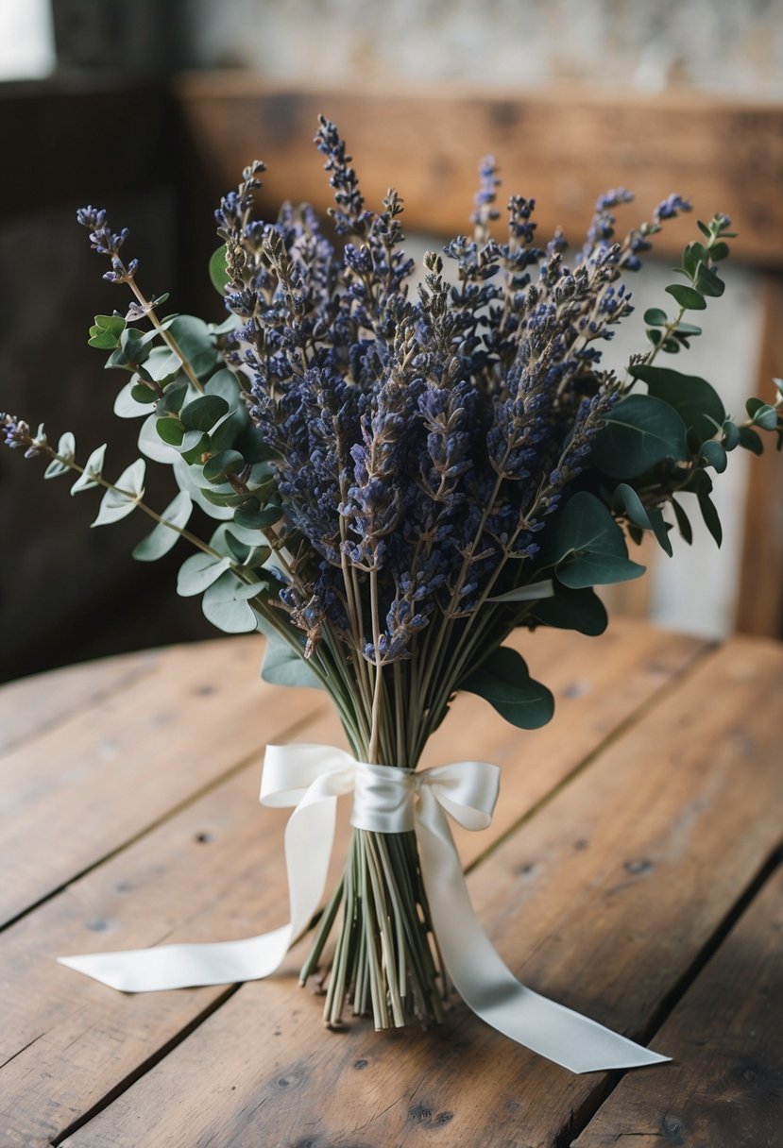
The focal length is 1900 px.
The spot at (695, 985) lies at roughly 33.8 inches from the camera.
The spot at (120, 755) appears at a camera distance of 41.0 inches.
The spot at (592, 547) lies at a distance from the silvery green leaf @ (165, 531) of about 7.8 inches.
